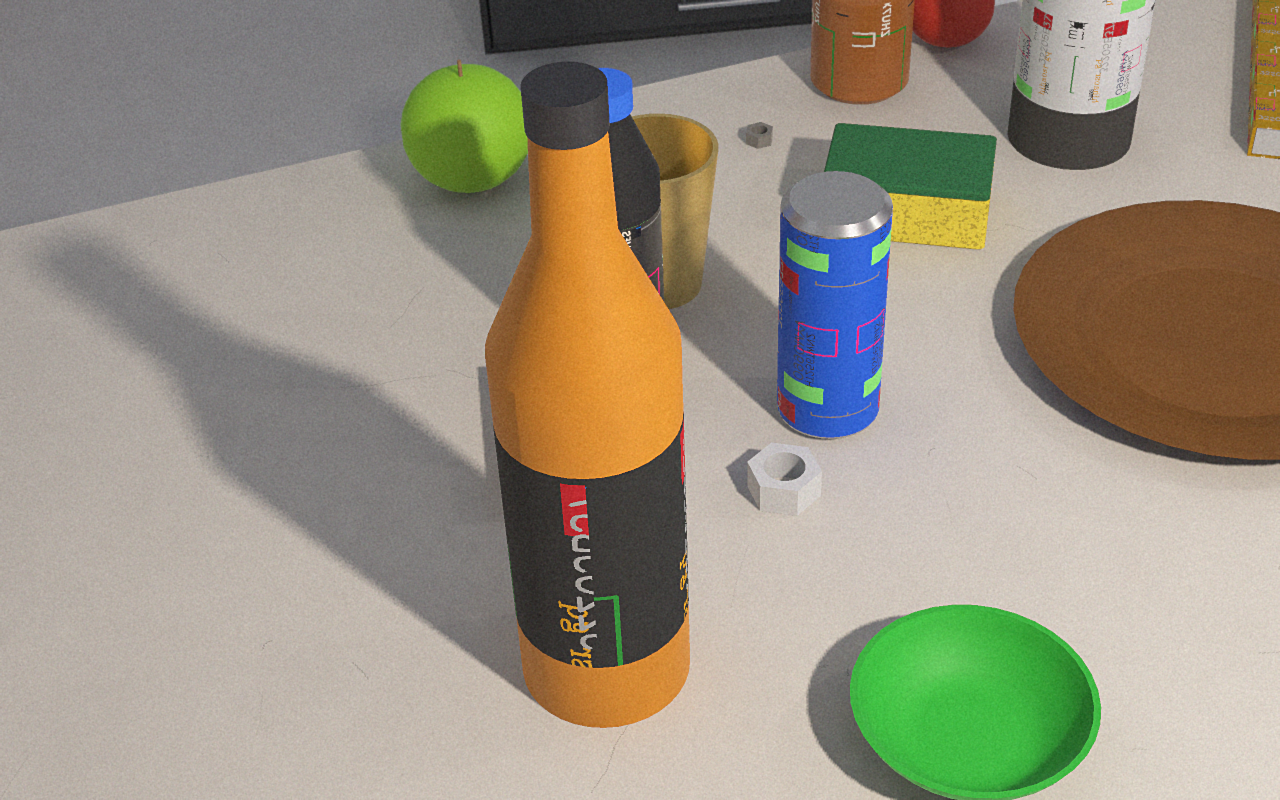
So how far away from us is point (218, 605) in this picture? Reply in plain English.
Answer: Point (218, 605) has a depth from the camera of 850 millimeters.
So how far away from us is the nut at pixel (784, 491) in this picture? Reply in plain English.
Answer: The nut at pixel (784, 491) has a depth from the camera of 872 millimeters.
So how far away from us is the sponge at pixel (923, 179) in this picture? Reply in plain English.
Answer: The sponge at pixel (923, 179) has a depth from the camera of 1025 millimeters.
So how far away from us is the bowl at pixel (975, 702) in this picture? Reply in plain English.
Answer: The bowl at pixel (975, 702) has a depth from the camera of 785 millimeters.
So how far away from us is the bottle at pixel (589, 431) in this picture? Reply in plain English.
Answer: The bottle at pixel (589, 431) has a depth from the camera of 673 millimeters.
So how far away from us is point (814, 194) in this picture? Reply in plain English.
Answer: Point (814, 194) has a depth from the camera of 854 millimeters.
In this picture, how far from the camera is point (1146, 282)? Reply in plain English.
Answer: Relative to the camera, point (1146, 282) sits at a depth of 1005 millimeters.
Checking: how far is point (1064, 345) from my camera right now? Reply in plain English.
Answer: Seen from the camera, point (1064, 345) lies at a depth of 954 millimeters.
